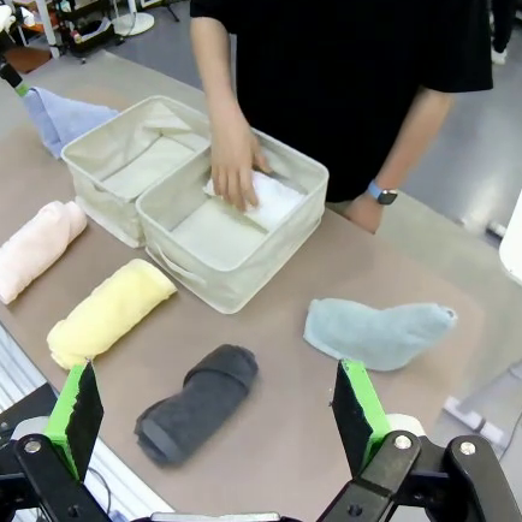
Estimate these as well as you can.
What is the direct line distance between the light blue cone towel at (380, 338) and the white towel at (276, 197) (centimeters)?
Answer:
About 32.4 cm.
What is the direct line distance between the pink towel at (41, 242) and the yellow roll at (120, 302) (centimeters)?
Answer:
About 21.5 cm.
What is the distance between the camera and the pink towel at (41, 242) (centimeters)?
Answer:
I'd say 76.1 cm.
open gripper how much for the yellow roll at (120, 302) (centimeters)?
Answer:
My estimate is 8.1 cm.
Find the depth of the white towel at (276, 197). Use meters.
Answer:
Around 0.783 m.
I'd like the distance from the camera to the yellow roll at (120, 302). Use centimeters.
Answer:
Looks like 67.6 cm.
